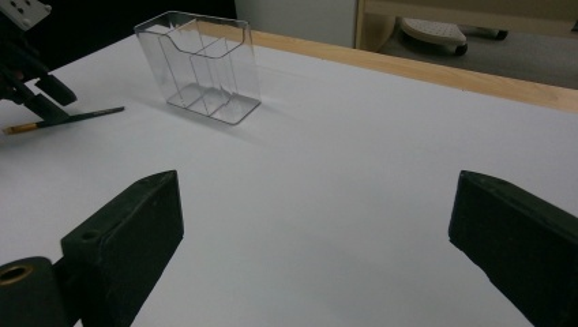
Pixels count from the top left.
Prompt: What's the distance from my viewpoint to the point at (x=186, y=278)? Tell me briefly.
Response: The distance from the camera to the point at (x=186, y=278) is 22.2 centimetres.

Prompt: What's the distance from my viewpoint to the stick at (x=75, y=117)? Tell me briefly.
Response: The distance from the camera to the stick at (x=75, y=117) is 39.0 centimetres.

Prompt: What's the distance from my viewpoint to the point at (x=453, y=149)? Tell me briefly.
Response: The distance from the camera to the point at (x=453, y=149) is 29.9 centimetres.

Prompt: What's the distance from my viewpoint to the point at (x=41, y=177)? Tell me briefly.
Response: The distance from the camera to the point at (x=41, y=177) is 31.4 centimetres.

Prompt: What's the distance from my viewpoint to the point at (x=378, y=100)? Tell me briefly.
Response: The distance from the camera to the point at (x=378, y=100) is 36.9 centimetres.

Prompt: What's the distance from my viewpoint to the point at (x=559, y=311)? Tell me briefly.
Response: The distance from the camera to the point at (x=559, y=311) is 6.2 centimetres.

